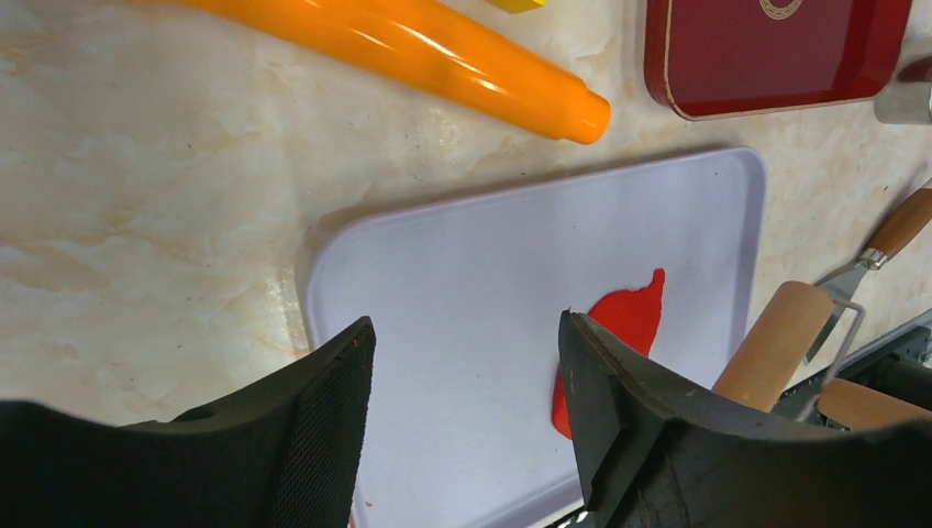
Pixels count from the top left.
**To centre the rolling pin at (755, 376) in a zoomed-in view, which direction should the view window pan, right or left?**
right

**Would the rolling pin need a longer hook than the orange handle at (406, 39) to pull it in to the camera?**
yes

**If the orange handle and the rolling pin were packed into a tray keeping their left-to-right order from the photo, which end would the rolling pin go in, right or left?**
right

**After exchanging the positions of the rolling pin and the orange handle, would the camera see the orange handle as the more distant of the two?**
yes

